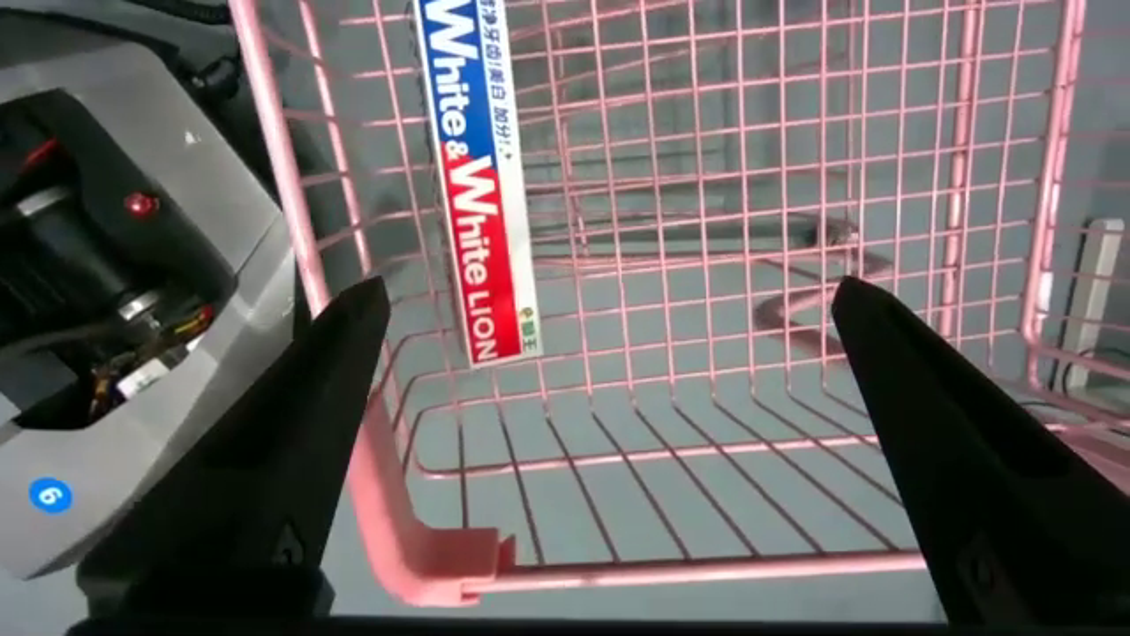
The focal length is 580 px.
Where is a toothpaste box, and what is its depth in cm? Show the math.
Pixel: (468, 165)
Endpoints: (441, 184), (522, 175)
Size in pixels = √((522 − 441)² + (184 − 175)²) = 81 px
True size ≈ 3.6 cm
Distance from the camera = focal length × true size ÷ size in pixels = 580 × 3.6 ÷ 81 = 25.8 cm
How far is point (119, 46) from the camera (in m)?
0.599
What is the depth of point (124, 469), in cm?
73.3
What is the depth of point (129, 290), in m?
0.721
